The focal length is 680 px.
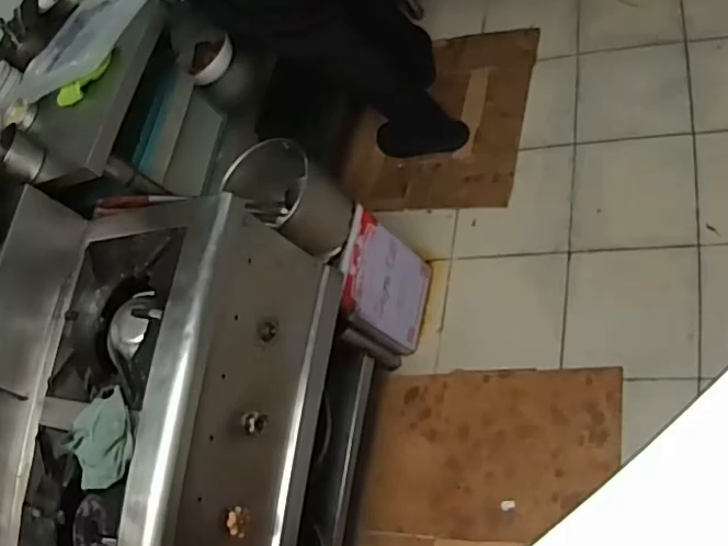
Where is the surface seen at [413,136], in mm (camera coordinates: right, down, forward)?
(136, -386, 1887)

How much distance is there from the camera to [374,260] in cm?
147.9

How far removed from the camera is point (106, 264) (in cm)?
119.0

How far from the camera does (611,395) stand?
4.402 feet

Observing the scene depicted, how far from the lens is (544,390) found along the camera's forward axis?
139.7cm

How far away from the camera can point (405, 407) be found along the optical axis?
157.5cm

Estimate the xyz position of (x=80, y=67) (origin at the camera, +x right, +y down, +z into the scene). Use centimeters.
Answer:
(-55.6, -39.5, 118.4)

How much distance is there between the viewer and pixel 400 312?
155.9 centimetres

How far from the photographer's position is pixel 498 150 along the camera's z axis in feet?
5.774

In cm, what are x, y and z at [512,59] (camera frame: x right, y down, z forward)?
(41.4, -61.7, 183.6)

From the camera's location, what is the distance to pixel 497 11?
1957mm

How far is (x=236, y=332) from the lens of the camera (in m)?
1.072
